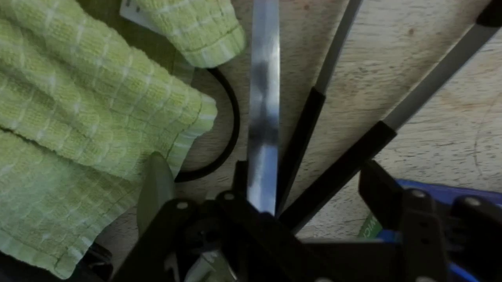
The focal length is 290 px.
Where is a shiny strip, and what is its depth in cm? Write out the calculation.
Position in the image: (263, 98)
Endpoints: (249, 106), (279, 107)
Span in pixels = √((279 − 249)² + (107 − 106)²) = 30 px
Actual span ≈ 1.6 cm
Depth = focal length × actual span ÷ span in pixels = 290 × 1.6 ÷ 30 = 15.5 cm
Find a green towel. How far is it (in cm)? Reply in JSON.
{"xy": [117, 102], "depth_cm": 14.1}
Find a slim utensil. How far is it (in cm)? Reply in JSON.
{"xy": [315, 102], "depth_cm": 17.6}
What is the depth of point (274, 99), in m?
0.149
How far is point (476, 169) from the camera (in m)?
0.221
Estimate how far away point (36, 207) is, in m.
0.153
